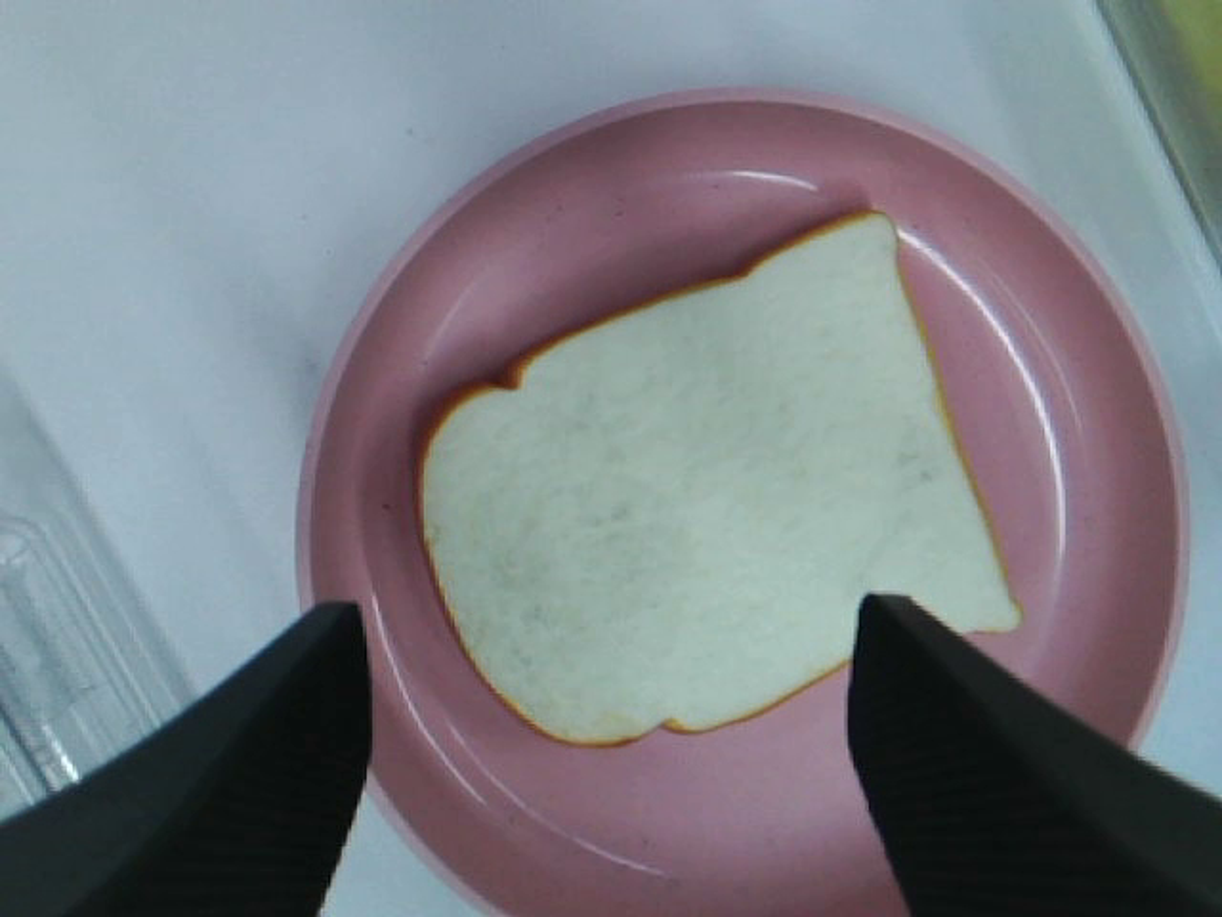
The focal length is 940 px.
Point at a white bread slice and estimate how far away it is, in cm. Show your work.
Location: (663, 524)
Edges: (439, 588), (944, 418)
Apparent span = sqrt((944 - 439)^2 + (588 - 418)^2) = 533 px
True span: about 12.6 cm
Depth = focal length * true span / apparent span = 940 * 12.6 / 533 = 22.2 cm
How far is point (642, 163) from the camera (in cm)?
22.8
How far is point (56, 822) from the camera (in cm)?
7.1
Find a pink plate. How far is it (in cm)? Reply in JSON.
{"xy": [646, 199], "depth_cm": 23.7}
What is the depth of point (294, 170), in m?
0.238
